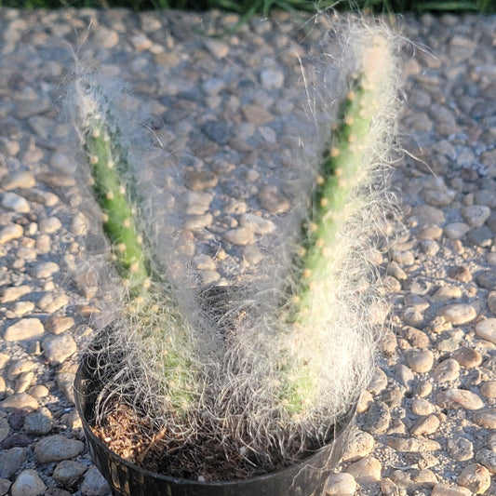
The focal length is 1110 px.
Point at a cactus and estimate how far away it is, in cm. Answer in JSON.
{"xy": [332, 221], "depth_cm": 28.8}
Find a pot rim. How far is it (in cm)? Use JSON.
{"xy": [205, 482], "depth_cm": 30.1}
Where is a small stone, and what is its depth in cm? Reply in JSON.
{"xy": [412, 445], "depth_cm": 38.4}
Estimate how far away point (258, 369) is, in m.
0.32
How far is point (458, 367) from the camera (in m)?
0.42
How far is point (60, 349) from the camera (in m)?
0.42
